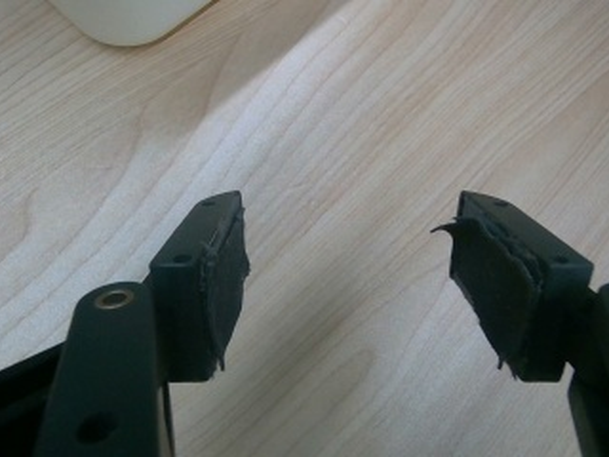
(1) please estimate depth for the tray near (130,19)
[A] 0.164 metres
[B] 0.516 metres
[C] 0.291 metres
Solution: [A] 0.164 metres
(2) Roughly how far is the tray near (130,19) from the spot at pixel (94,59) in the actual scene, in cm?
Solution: 2.6 centimetres
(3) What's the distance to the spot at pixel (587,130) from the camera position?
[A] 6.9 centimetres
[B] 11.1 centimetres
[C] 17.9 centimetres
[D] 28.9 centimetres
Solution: [C] 17.9 centimetres
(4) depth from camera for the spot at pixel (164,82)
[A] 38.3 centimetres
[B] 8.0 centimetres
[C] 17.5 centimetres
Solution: [C] 17.5 centimetres
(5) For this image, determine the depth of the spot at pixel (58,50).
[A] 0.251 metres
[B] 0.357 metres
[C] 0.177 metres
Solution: [C] 0.177 metres
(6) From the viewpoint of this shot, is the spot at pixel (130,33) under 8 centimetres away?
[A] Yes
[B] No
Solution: [B] No
